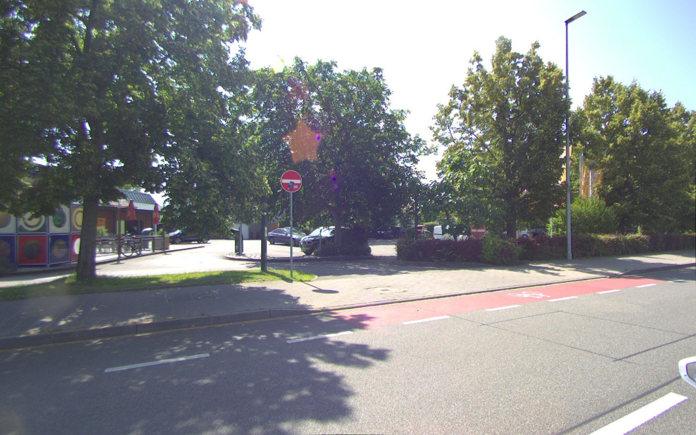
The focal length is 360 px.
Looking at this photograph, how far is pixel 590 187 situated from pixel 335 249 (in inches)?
664

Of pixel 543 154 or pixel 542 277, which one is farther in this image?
pixel 543 154

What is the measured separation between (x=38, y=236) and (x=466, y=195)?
18572 mm

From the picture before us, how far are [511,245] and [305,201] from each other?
10.2 metres

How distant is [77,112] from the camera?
7048 millimetres

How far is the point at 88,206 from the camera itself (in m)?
8.78

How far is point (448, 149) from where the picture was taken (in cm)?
1788

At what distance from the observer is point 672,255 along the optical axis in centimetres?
1728

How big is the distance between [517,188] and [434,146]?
16.1 ft

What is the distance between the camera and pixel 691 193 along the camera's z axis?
27425mm

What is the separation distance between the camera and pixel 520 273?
1134cm

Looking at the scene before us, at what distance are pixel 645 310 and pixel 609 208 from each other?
62.1 feet

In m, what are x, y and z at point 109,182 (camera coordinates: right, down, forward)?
(-6.07, -0.91, 8.99)

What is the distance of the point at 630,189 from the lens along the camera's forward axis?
2290cm

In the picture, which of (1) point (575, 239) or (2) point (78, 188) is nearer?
(2) point (78, 188)

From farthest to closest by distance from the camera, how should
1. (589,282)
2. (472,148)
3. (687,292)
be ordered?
(472,148) → (589,282) → (687,292)

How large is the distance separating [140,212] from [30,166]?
120 feet

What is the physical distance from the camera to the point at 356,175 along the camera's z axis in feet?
67.3

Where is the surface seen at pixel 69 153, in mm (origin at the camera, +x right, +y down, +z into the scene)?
(-7061, -1607, 8959)

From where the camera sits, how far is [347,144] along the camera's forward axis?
1964cm

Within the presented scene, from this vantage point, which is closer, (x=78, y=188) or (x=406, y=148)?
(x=78, y=188)

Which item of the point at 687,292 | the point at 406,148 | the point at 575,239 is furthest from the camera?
the point at 406,148

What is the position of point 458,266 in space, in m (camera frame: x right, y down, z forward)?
(3.84, 1.59, 12.69)
